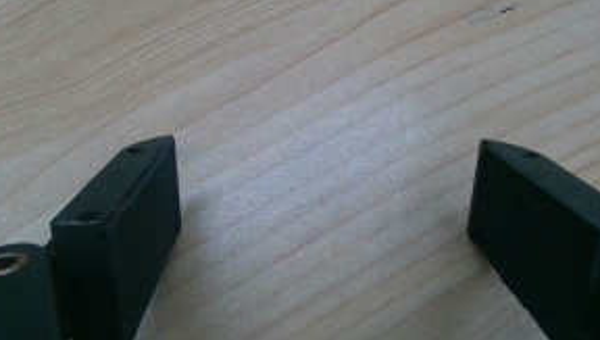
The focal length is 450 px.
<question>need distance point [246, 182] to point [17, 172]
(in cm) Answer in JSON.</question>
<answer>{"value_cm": 5.8}</answer>
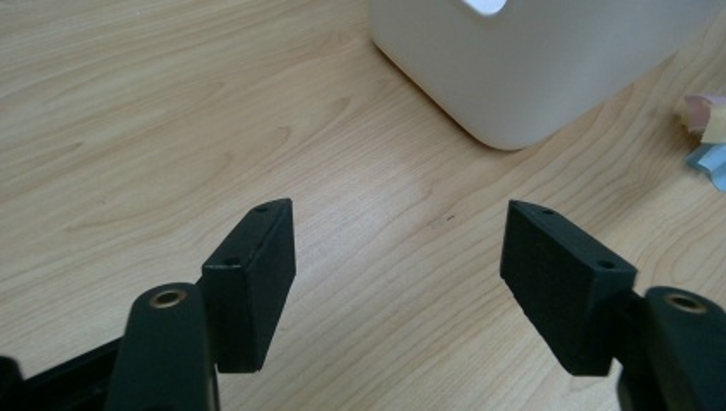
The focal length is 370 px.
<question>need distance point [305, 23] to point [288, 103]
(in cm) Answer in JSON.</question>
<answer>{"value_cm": 9.3}</answer>
